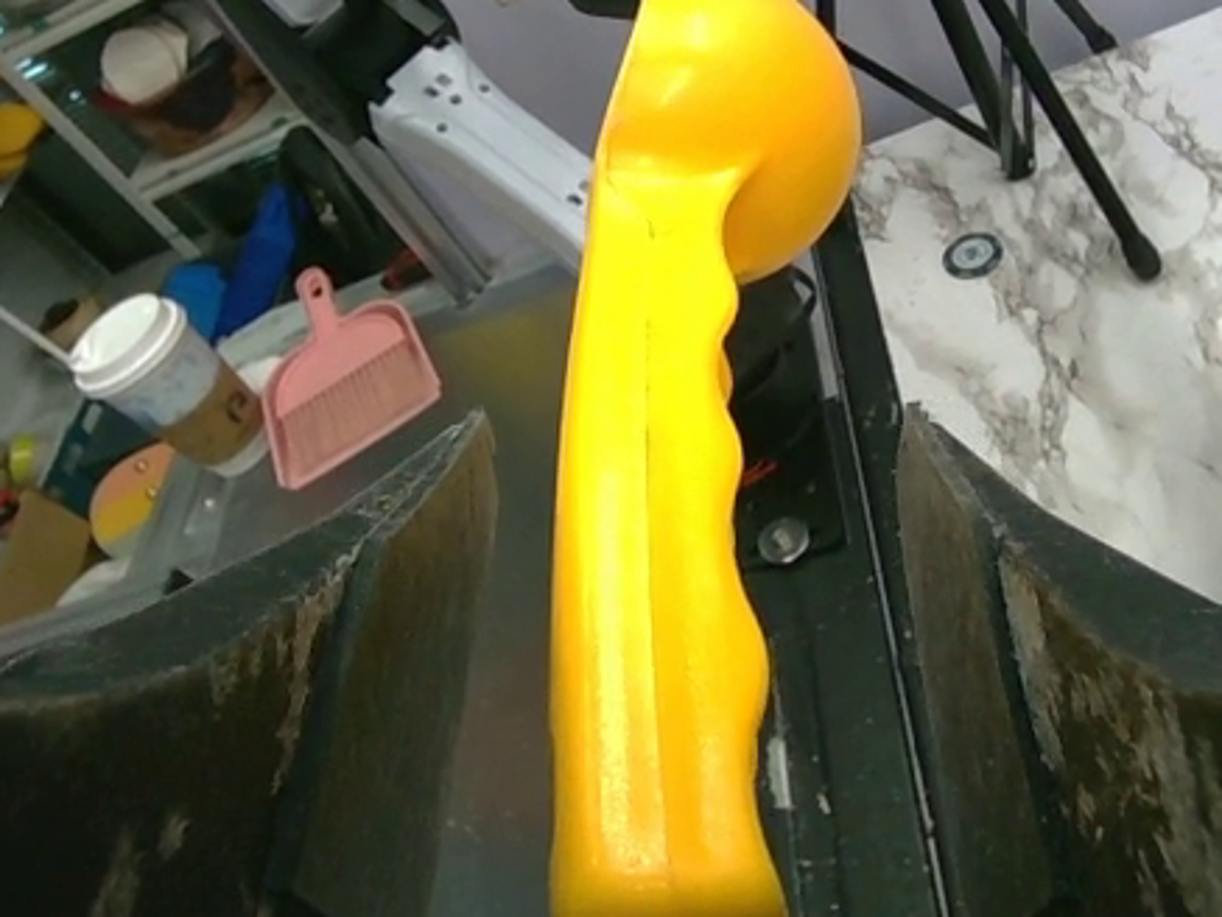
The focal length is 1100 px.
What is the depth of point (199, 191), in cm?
258.7
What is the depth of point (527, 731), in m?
0.609
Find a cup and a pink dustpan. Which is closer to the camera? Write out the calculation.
Cup: pixel (141, 359), depth ~ 79.4 cm
Pink dustpan: pixel (359, 376), depth ~ 88.1 cm
Depths: 79.4 < 88.1
Closer to the camera: cup
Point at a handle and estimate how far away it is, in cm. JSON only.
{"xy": [664, 870], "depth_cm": 9.8}
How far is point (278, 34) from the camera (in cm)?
58.7
